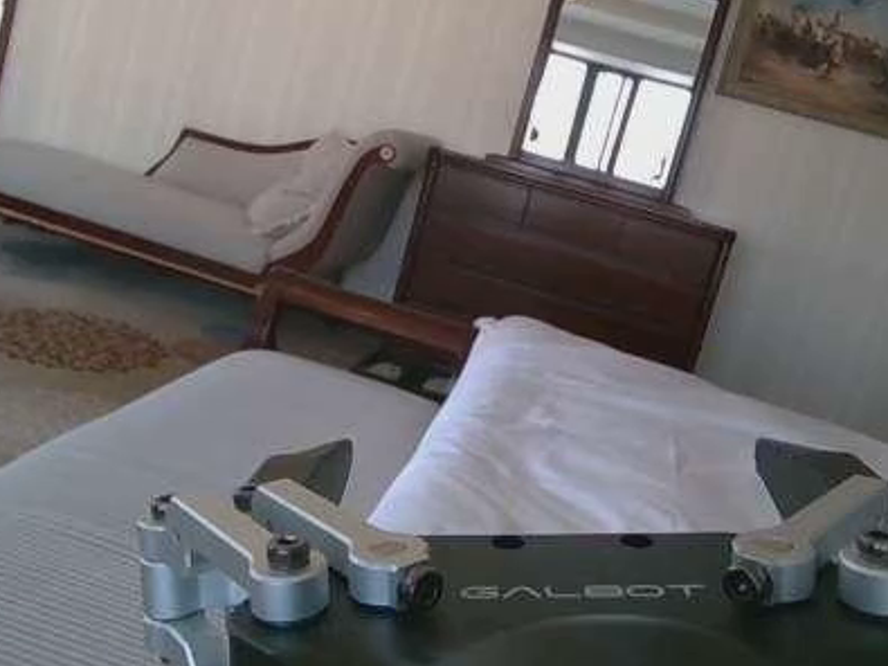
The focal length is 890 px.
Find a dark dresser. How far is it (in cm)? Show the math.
Location: (621, 271)
Edge pixels: (413, 221), (714, 296)
Span in pixels = sqrt((714 - 413)^2 + (296 - 221)^2) = 310 px
True span ≈ 114.7 cm
Distance = focal length * true span / span in pixels = 890 * 114.7 / 310 = 329.3 cm
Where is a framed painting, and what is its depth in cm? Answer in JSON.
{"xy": [841, 41], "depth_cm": 353.5}
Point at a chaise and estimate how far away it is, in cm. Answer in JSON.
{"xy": [225, 210], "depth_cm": 346.5}
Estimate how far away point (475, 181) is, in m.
3.298
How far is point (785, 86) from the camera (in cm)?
357.9
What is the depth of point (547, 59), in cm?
365.1
